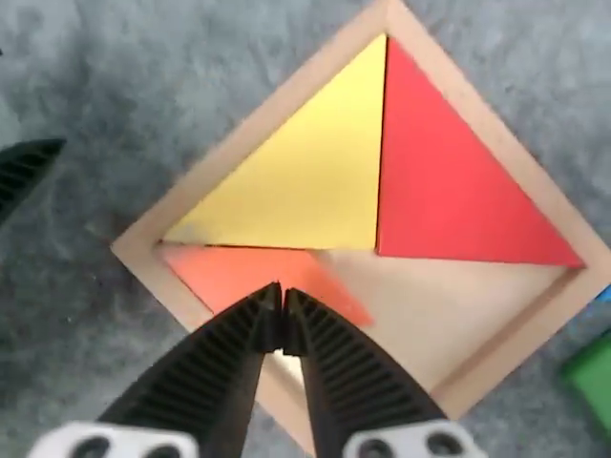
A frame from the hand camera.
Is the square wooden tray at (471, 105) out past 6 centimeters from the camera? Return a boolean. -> True
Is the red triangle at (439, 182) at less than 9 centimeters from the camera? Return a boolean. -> False
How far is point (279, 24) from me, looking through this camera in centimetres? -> Somewhere near 14.6 centimeters.
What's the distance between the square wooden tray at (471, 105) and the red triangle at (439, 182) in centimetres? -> Roughly 2.7 centimeters in a straight line.
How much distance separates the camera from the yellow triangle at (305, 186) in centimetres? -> That's 14.0 centimeters.
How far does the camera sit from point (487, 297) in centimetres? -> That's 15.1 centimeters.
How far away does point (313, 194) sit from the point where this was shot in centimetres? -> Roughly 14.0 centimeters from the viewpoint.
